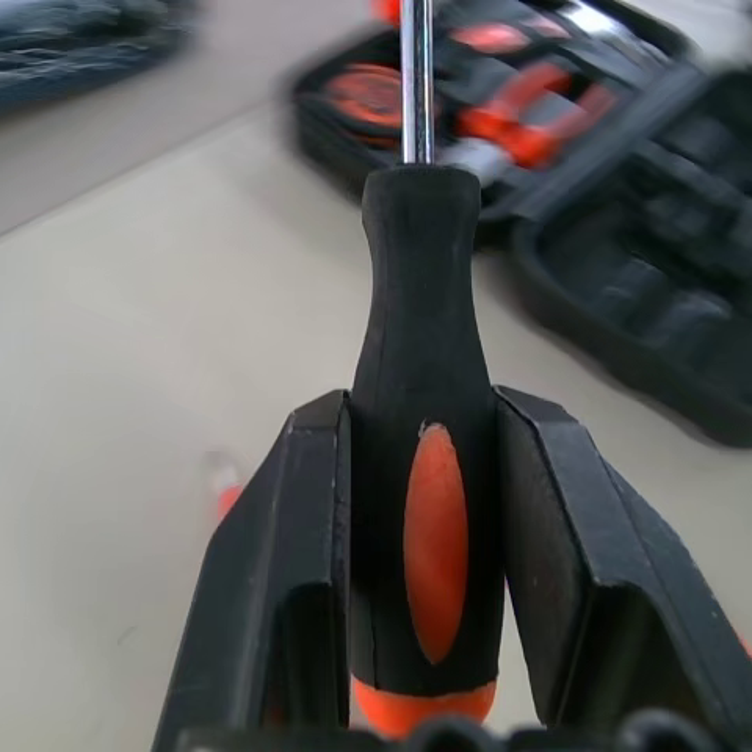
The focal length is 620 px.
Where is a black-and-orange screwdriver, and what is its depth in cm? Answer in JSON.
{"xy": [425, 539], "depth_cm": 7.8}
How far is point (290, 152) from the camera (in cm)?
30.5
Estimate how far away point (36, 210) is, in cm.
27.8
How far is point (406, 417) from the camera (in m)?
0.081
